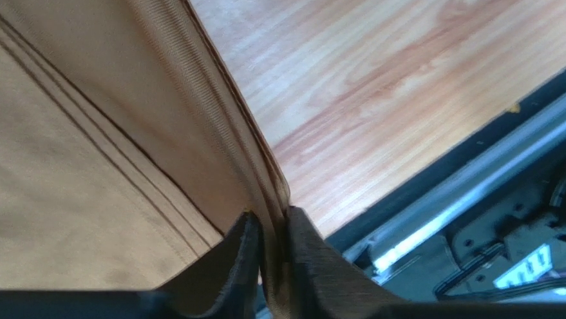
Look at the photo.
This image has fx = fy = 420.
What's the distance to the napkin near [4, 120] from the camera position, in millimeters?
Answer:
Estimated at 153 millimeters.
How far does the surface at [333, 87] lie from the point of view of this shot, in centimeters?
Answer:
Close to 19.8 centimeters.
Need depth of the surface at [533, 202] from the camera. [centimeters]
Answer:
It's 27.4 centimeters away.
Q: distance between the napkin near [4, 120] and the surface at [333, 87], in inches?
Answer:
The distance is about 5.4 inches.
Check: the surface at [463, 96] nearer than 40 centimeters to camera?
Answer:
Yes
